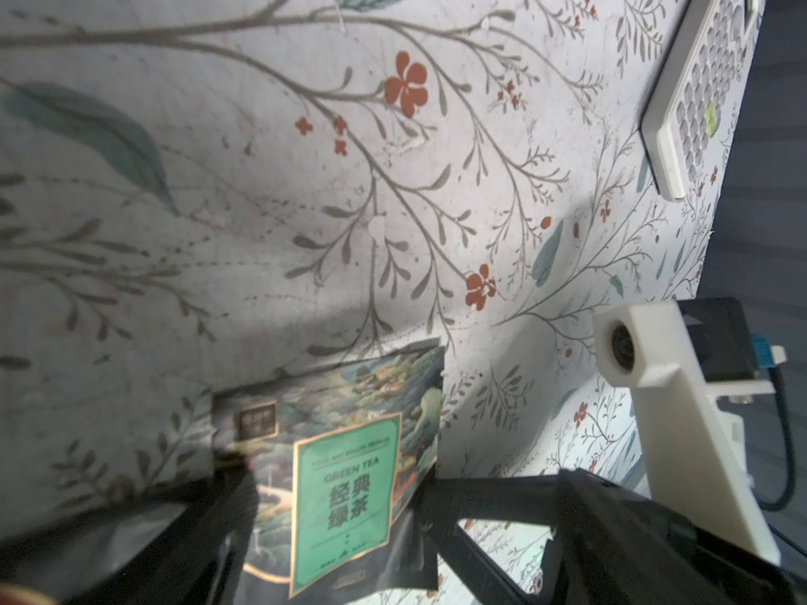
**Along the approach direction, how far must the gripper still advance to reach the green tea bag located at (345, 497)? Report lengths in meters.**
0.015 m along the approach axis.

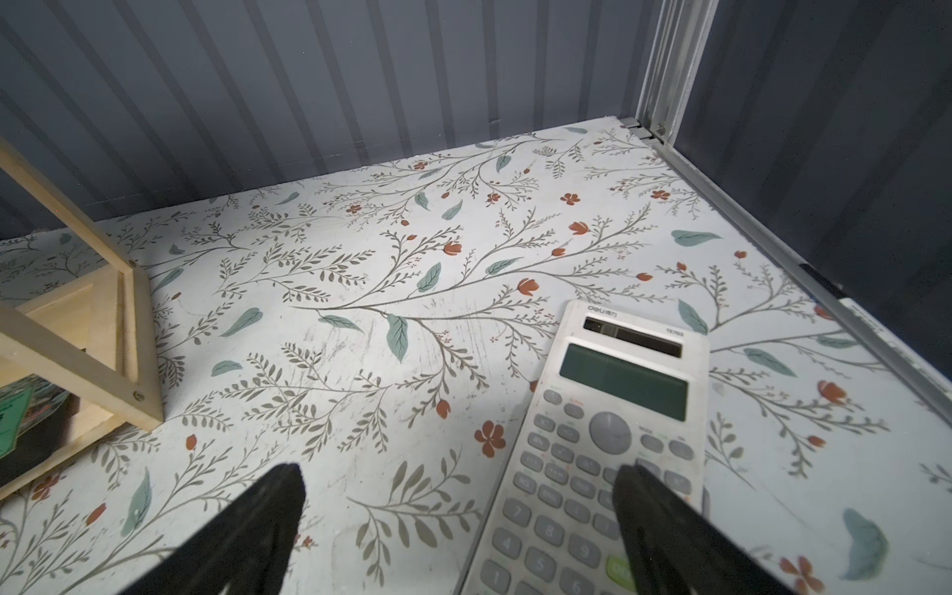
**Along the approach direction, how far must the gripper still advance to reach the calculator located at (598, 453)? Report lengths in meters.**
0.048 m along the approach axis.

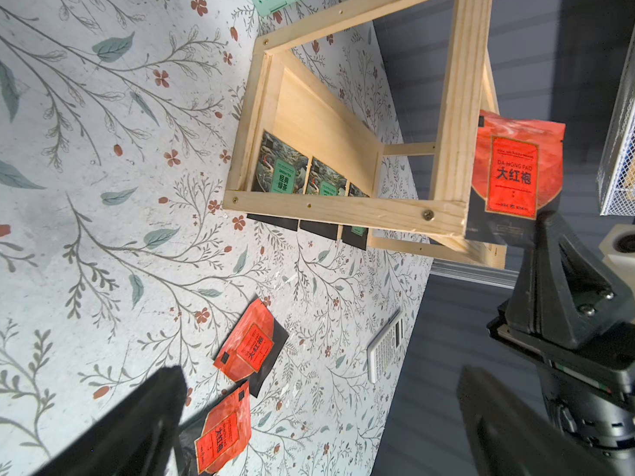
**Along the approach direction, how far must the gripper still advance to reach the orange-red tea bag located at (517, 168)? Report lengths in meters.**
0.130 m along the approach axis.

